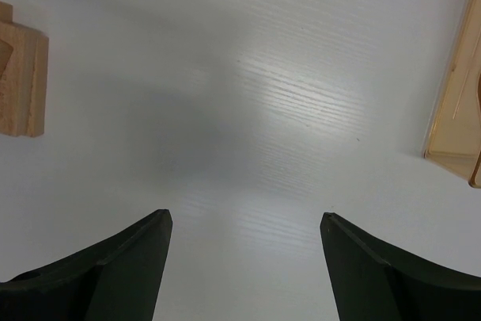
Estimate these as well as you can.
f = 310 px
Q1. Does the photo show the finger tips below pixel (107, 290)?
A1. No

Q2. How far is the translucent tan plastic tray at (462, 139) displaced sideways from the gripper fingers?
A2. Right by 19.7 centimeters

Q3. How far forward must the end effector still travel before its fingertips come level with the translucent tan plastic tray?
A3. 12.2 centimeters

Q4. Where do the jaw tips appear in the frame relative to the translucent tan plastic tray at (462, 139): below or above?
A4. Below

